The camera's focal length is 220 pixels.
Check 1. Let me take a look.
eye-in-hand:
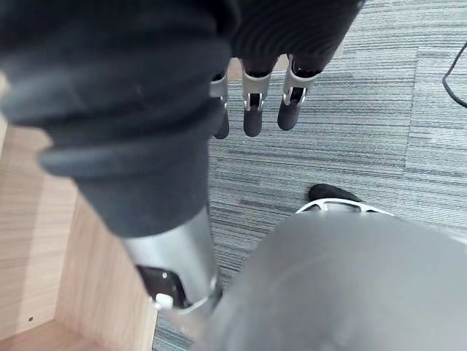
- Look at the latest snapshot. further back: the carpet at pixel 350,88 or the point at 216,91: the carpet at pixel 350,88
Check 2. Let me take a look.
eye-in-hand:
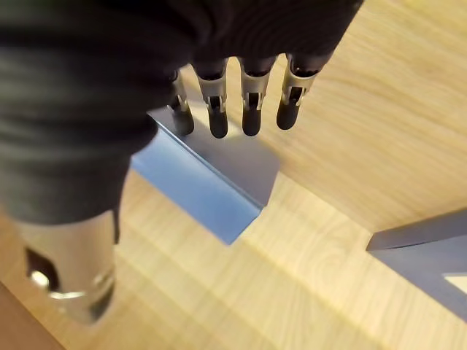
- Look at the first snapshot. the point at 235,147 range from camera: 0.676m
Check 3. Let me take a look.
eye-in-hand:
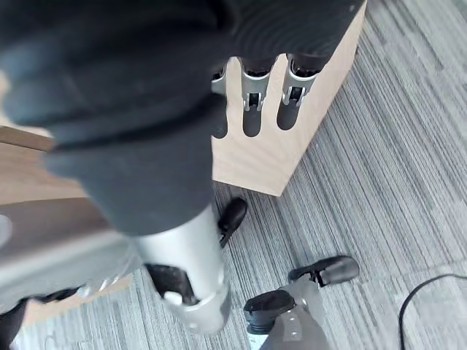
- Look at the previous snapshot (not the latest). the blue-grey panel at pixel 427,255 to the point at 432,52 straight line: 0.228m
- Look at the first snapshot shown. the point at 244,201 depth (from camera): 0.649m
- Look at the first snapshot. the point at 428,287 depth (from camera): 0.087m
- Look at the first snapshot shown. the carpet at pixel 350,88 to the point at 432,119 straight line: 0.195m
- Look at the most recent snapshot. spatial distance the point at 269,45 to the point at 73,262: 0.296m
